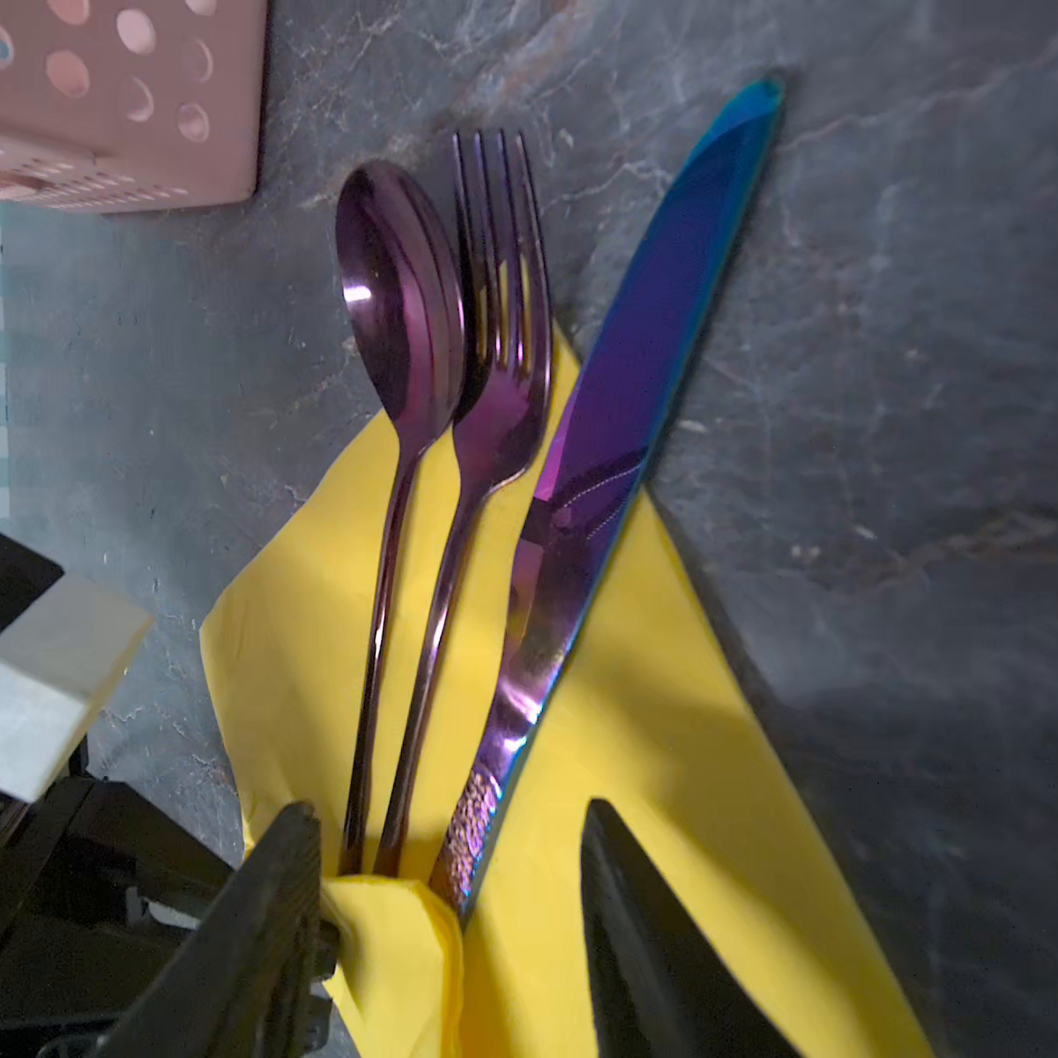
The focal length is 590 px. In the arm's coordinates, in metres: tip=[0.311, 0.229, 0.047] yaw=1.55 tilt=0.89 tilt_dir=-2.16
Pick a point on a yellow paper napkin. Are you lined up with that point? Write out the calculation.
Yellow paper napkin: pixel (649, 740)
Where the gripper would land if lowered vertically: (561, 773)
Error right in the picture ~ 0.018 m
Error up in the picture ~ 0.011 m
Picture right, in the arm's axes = (cos(yaw), sin(yaw)) = (cos(1.55), sin(1.55)) = (0.021, 1.000)
Picture up, in the arm's axes = (-sin(yaw), cos(yaw)) = (-1.000, 0.021)
Move = error right * picture right + error up * picture up = 0.018 * (0.021, 1.000) + 0.011 * (-1.000, 0.021) = (-0.011, 0.018) m
Target = tip + move = (0.311, 0.229) + (-0.011, 0.018) = (0.300, 0.247) m
Distance to move = sqrt((-0.011)**2 + 0.018**2) = 0.021 m
Lined up (within 0.02 m)? 0.021 >= 0.02, so no
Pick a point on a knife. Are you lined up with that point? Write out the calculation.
Knife: pixel (637, 365)
Where the gripper would land if lowered vertically: (561, 773)
Error right in the picture ~ 0.016 m
Error up in the picture ~ 0.072 m
Picture right, in the arm's axes = (cos(yaw), sin(yaw)) = (cos(1.55), sin(1.55)) = (0.021, 1.000)
Picture up, in the arm's axes = (-sin(yaw), cos(yaw)) = (-1.000, 0.021)
Move = error right * picture right + error up * picture up = 0.016 * (0.021, 1.000) + 0.072 * (-1.000, 0.021) = (-0.072, 0.018) m
Target = tip + move = (0.311, 0.229) + (-0.072, 0.018) = (0.239, 0.247) m
Distance to move = sqrt((-0.072)**2 + 0.018**2) = 0.074 m
Lined up (within 0.02 m)? 0.074 >= 0.02, so no
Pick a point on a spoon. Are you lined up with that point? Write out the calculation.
Spoon: pixel (402, 288)
Where the gripper would land if lowered vertically: (561, 773)
Error right in the picture ~ -0.024 m
Error up in the picture ~ 0.090 m
Picture right, in the arm's axes = (cos(yaw), sin(yaw)) = (cos(1.55), sin(1.55)) = (0.021, 1.000)
Picture up, in the arm's axes = (-sin(yaw), cos(yaw)) = (-1.000, 0.021)
Move = error right * picture right + error up * picture up = -0.024 * (0.021, 1.000) + 0.090 * (-1.000, 0.021) = (-0.091, -0.022) m
Target = tip + move = (0.311, 0.229) + (-0.091, -0.022) = (0.220, 0.207) m
Distance to move = sqrt((-0.091)**2 + (-0.022)**2) = 0.094 m
Lined up (within 0.02 m)? 0.094 >= 0.02, so no
